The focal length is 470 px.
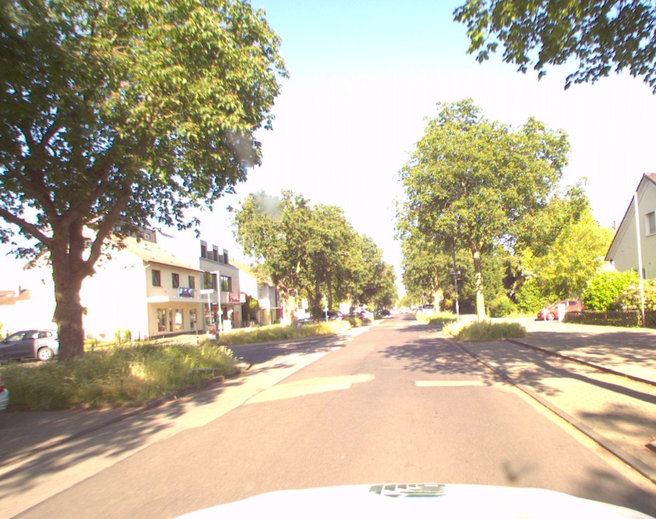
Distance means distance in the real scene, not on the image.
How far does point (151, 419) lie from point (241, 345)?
19202mm

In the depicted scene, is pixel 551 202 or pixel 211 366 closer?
pixel 211 366

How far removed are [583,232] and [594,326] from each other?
20.6m

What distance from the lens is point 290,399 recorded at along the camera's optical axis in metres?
8.66

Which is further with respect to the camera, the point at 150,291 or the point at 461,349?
the point at 150,291

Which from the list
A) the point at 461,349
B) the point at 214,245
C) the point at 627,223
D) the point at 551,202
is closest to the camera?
the point at 461,349

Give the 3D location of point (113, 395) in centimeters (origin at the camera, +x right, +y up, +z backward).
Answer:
(-416, -268, -983)

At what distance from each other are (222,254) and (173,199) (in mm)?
43051

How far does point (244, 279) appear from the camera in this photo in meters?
71.4

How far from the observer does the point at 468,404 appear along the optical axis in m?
6.84

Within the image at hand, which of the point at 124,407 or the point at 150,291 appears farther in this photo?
the point at 150,291

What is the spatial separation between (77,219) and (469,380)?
10.1 meters

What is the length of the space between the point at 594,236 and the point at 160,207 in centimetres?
3321

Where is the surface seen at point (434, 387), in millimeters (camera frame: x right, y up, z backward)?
(2067, -2427, -8620)

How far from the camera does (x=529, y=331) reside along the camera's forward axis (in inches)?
776

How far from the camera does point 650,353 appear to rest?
9.57 metres

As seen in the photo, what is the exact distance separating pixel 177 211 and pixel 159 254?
3179 cm

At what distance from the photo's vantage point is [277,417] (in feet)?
22.9

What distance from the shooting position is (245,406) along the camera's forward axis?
827cm

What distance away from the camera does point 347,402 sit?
757 centimetres

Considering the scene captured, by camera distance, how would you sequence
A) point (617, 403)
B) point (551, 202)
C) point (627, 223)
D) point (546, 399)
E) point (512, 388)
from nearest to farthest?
point (617, 403) → point (546, 399) → point (512, 388) → point (551, 202) → point (627, 223)

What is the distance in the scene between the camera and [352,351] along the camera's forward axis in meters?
17.4

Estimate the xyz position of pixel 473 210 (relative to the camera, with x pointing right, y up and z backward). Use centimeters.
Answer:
(720, 235, -2231)
